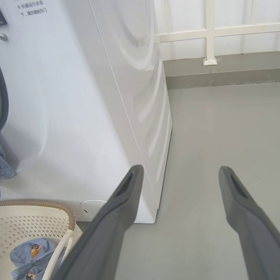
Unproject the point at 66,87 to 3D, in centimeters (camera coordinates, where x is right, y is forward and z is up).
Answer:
(-8.5, 24.3, 6.2)

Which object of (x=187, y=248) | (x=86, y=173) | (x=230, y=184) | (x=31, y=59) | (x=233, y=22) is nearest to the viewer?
(x=230, y=184)

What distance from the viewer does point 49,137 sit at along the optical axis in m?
0.311

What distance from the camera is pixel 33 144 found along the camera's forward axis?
346mm

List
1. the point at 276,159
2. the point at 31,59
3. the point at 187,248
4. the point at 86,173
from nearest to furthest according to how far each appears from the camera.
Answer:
1. the point at 31,59
2. the point at 86,173
3. the point at 187,248
4. the point at 276,159

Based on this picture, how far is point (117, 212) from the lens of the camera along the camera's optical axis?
0.249ft

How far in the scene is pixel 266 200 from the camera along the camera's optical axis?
0.423m

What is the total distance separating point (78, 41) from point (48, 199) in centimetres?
36.0

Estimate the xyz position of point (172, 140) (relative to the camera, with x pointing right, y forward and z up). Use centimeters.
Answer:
(11.5, 68.3, 0.0)

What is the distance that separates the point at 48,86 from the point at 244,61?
0.962 m

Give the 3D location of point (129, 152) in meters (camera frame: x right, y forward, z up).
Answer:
(-0.015, 0.317, -0.020)

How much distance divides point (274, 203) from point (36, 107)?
51.5cm

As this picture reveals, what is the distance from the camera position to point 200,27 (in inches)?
33.88

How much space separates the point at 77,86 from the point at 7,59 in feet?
0.309

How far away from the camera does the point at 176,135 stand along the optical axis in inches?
27.41

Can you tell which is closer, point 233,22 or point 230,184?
point 230,184

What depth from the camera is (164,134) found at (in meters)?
0.587

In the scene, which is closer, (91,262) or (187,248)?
(91,262)

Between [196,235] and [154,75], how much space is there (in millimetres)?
390

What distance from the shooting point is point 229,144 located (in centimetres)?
59.5

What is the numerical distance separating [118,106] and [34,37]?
119 mm

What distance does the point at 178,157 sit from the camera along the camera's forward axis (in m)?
0.612
